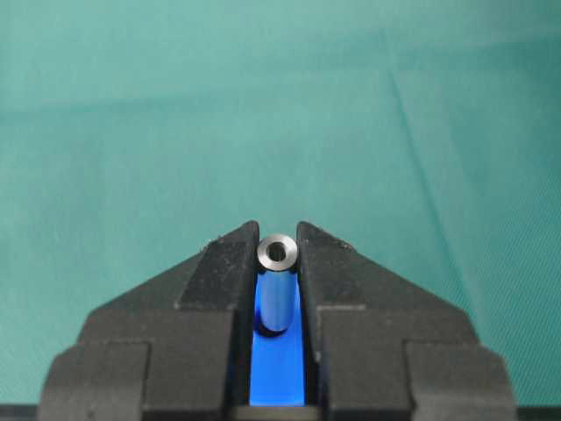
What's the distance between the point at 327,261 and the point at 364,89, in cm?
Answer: roughly 21 centimetres
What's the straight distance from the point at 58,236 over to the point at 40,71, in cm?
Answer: Somewhere around 11 centimetres.
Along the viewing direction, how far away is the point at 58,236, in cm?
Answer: It's about 27 centimetres away.
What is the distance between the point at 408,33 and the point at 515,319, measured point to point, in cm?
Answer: It's about 17 centimetres.
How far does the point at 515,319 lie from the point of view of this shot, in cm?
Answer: Depth: 25 centimetres.
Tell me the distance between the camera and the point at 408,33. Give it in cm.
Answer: The camera is 33 centimetres from the point at 408,33.
